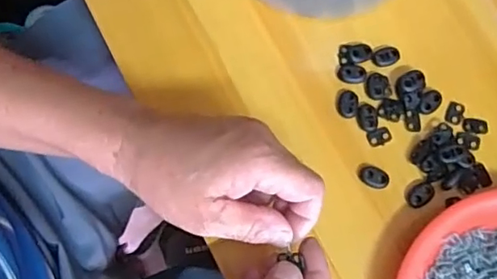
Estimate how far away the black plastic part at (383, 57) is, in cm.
43.5
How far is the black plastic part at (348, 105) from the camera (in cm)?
42.7
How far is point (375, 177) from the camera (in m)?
0.41
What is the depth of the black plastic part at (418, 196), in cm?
40.9
